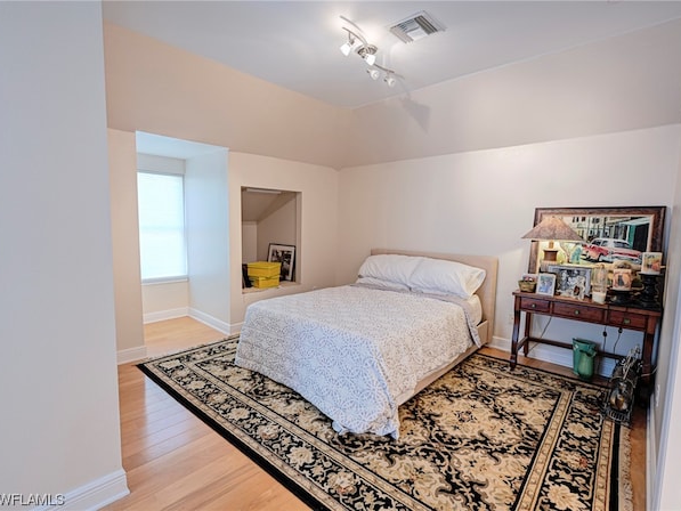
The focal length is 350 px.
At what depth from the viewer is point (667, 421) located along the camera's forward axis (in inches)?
50.4

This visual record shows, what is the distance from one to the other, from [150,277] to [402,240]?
3.23 metres

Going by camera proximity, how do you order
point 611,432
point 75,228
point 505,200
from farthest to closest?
point 505,200
point 611,432
point 75,228

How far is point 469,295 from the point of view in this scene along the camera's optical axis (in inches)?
133

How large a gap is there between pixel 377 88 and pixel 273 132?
1.25m

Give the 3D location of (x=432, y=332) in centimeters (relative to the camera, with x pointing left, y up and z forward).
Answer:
(-72, -59, 267)

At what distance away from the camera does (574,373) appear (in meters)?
3.02

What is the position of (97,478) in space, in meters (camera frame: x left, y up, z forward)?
(1.11, -1.02, 1.62)

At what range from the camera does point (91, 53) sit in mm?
1484

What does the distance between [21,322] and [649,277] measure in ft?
12.1

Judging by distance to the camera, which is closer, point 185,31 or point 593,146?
point 185,31

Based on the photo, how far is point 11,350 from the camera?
4.54 feet

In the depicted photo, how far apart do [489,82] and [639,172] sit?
4.64ft

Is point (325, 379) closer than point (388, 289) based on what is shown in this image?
Yes

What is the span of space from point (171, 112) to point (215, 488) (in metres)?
2.91

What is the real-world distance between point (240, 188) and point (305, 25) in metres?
2.09

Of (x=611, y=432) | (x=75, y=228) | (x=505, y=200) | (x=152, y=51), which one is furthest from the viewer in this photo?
(x=505, y=200)

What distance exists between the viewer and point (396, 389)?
2.22m

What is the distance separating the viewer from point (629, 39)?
2.21 metres

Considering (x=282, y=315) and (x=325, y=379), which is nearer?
(x=325, y=379)

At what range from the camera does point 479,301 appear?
3.57 metres

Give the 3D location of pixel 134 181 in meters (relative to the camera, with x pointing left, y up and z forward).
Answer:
(1.90, 0.68, 3.25)

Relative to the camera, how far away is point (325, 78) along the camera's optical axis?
3.02 meters
